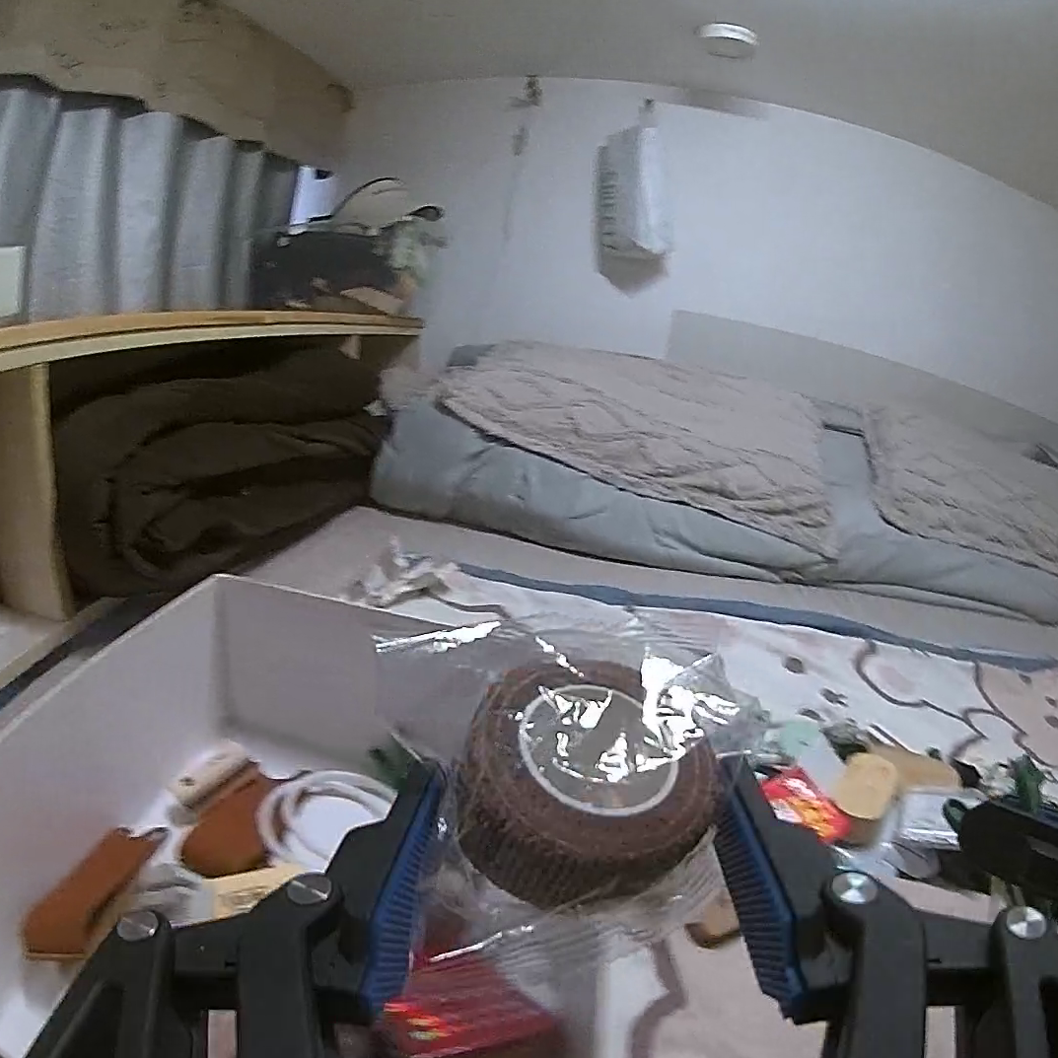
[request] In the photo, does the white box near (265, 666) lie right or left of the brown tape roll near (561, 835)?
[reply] left
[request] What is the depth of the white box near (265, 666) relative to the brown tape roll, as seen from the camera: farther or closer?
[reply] farther
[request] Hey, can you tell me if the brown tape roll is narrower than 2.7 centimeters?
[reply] nope
